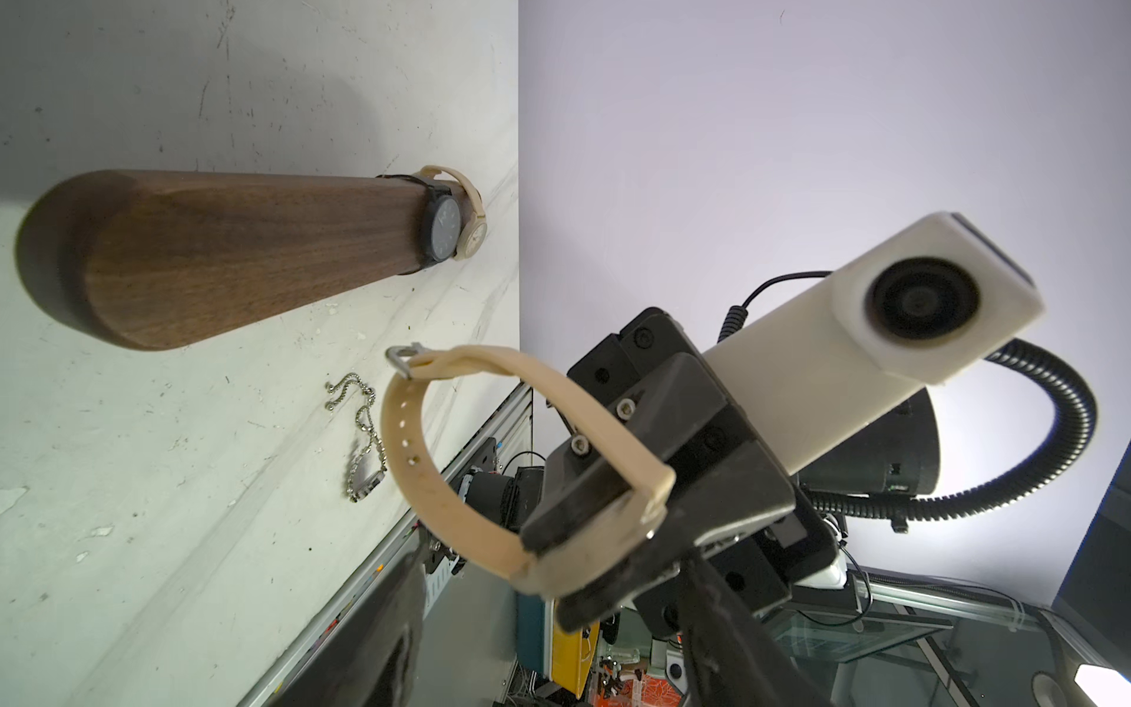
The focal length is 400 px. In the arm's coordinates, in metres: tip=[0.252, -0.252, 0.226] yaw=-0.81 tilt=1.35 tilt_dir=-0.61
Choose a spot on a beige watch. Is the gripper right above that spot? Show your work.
Beige watch: pixel (555, 572)
Where the gripper would land: left of the picture
Error right in the picture ~ -0.015 m, after correcting for the viewing angle (in raw pixels, the point is right of the landing spot)
Error up in the picture ~ 0.014 m
Picture right, in the arm's axes = (cos(yaw), sin(yaw)) = (cos(-0.81), sin(-0.81)) = (0.689, -0.724)
Picture up, in the arm's axes = (-sin(yaw), cos(yaw)) = (0.724, 0.689)
Move = error right * picture right + error up * picture up = -0.015 * (0.689, -0.724) + 0.014 * (0.724, 0.689) = (0.000, 0.021) m
New position = tip + move = (0.252, -0.252) + (0.000, 0.021) = (0.252, -0.231) m
Length of the move = sqrt(0.000**2 + 0.021**2) = 0.021 m
Lined up (within 0.02 m)? 0.021 >= 0.02, so no
